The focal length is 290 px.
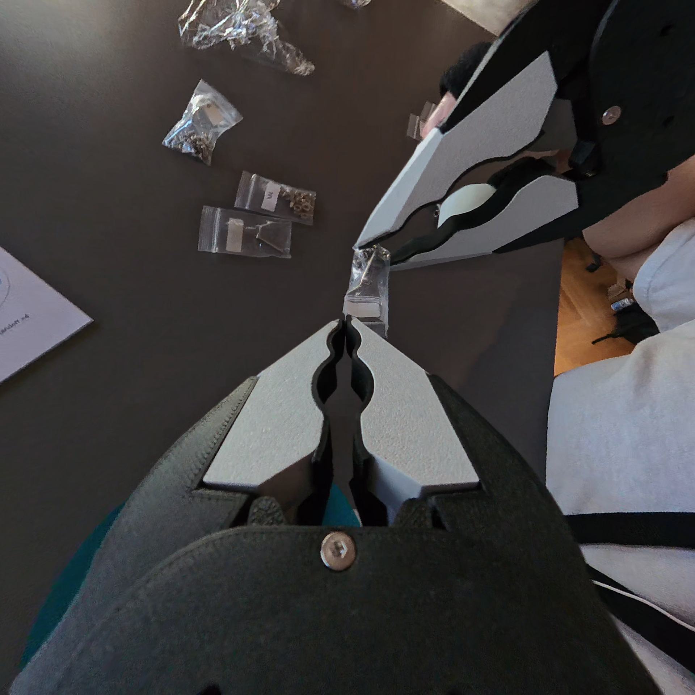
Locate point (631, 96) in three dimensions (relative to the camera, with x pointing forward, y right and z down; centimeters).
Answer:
(11.1, 10.8, -9.5)

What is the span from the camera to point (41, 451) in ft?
0.455

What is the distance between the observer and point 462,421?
7.9cm

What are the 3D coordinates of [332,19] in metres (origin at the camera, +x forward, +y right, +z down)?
(0.387, -0.020, -0.436)

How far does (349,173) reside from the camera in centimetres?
28.0

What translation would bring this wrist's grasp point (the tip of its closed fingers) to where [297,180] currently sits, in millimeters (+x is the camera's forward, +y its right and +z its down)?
(104, -44, -133)

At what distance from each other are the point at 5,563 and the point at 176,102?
12.93 inches

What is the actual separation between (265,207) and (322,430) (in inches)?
8.43

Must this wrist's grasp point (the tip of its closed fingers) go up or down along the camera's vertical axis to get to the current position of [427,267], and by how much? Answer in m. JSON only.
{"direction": "up", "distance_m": 0.058}

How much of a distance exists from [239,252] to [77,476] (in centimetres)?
15.8

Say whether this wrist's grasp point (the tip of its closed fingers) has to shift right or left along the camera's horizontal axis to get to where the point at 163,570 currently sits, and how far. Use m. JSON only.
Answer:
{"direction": "left", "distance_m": 0.030}

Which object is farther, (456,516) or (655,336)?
(655,336)

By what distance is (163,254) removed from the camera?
195 mm

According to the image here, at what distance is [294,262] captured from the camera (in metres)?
0.223

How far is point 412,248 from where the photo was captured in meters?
0.163

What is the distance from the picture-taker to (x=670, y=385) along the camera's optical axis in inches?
7.41

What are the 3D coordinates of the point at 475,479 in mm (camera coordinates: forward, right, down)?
(65, 28, 29)

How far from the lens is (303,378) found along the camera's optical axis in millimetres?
95

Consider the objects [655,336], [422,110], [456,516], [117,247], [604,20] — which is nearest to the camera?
[456,516]

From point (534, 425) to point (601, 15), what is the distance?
0.743 feet

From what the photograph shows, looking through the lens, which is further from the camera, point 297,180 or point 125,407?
point 297,180

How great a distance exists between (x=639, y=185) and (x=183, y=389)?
0.816 feet

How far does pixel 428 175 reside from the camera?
0.135m

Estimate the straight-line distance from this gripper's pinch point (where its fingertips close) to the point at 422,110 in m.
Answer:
0.367

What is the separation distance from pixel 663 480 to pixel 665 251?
0.774ft

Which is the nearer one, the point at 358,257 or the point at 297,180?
the point at 358,257

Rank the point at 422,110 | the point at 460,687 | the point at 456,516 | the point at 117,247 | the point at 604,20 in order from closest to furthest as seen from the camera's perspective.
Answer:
the point at 460,687
the point at 456,516
the point at 604,20
the point at 117,247
the point at 422,110
